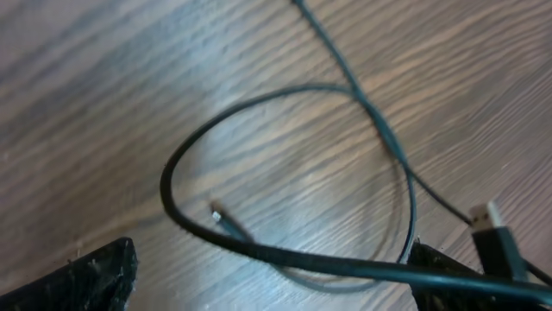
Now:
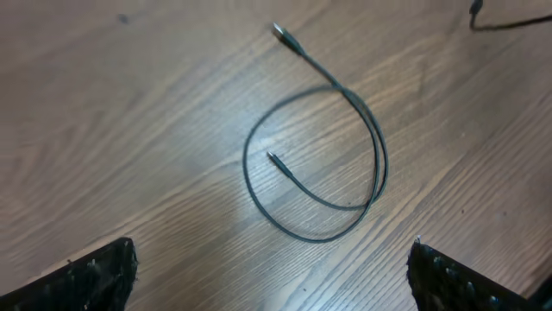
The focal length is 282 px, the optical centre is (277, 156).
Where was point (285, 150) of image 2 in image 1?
[243, 195]
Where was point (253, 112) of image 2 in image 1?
[184, 120]
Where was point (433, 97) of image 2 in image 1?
[483, 106]
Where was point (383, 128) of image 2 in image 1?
[409, 156]
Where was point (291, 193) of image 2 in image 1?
[248, 267]
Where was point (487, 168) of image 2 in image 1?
[519, 212]
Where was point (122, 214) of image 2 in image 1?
out of view
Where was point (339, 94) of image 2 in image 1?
[350, 92]
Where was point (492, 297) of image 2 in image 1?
on the gripper
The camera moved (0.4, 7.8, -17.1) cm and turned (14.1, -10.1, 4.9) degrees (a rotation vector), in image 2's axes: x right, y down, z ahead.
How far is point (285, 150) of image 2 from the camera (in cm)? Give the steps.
In image 1: (243, 195)
Lens distortion: small
Corrected for the turn = (243, 195) rotated by (-14.1, 10.1, -4.9) degrees = (299, 270)
Parallax in y = 270 - 150 = 120 px
Pixels from centre = 270 - 156 = 114 px
Depth = (focal length * move down - pixels from centre * move ahead) / parallax = (282 * 7.8 - 114 * (-17.1)) / 120 = (2199.6 - (-1949.4)) / 120 = 4149 / 120 = 34.6 cm
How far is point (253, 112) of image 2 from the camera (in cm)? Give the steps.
In image 1: (184, 120)
Lens distortion: small
Corrected for the turn = (184, 120) rotated by (-14.1, 10.1, -4.9) degrees = (237, 196)
Parallax in y = 196 - 112 = 84 px
Pixels from centre = 196 - 156 = 40 px
Depth = (focal length * move down - pixels from centre * move ahead) / parallax = (282 * 7.8 - 40 * (-17.1)) / 84 = (2199.6 - (-684)) / 84 = 2883.6 / 84 = 34.3 cm
